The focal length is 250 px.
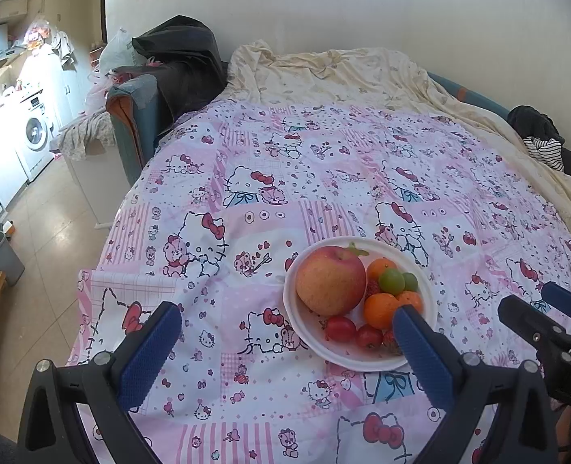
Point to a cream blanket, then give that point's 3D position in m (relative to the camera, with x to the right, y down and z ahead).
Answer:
[346, 75], at (0.343, -0.891, 1.191)

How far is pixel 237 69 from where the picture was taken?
1.110m

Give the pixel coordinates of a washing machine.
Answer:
(37, 134)

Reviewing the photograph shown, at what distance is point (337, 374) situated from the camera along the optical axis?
0.220 metres

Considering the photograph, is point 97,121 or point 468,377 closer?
point 468,377

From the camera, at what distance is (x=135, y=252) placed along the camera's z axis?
299 mm

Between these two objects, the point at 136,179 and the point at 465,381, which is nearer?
the point at 465,381

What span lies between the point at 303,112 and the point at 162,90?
18.42 inches

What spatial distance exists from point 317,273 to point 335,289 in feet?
0.083

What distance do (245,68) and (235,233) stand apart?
1182 mm

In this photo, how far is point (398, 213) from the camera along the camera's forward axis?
1.305 ft

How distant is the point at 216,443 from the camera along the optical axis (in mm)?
151

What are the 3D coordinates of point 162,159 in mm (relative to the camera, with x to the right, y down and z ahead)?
(-231, -137, 417)

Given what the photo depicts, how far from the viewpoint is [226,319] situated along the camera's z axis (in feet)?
0.838

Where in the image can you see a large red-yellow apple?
(330, 280)

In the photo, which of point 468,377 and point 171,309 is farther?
point 171,309

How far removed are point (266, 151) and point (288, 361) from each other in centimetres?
43.3

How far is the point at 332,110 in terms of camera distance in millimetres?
796

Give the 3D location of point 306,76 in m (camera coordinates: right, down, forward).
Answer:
(0.111, -0.837, 1.154)

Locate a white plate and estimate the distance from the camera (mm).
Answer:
(297,310), 272 mm

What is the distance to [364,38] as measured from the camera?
1200 millimetres
